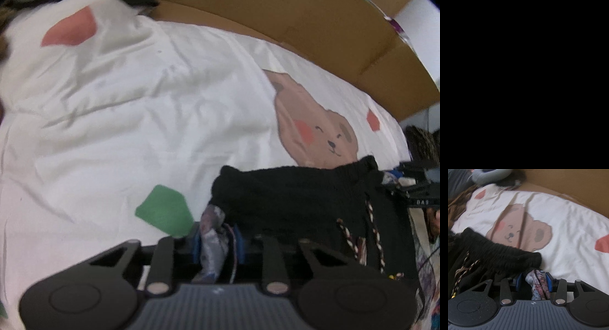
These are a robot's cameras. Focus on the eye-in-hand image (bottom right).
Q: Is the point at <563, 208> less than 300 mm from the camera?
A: Yes.
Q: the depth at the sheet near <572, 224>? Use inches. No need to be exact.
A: Around 8 in.
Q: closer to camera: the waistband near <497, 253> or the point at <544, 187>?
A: The waistband near <497, 253>.
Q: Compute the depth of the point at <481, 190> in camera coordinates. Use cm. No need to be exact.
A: Around 40 cm.
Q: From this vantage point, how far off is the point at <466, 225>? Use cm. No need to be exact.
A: Around 33 cm.
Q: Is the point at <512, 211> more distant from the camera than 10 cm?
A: Yes.
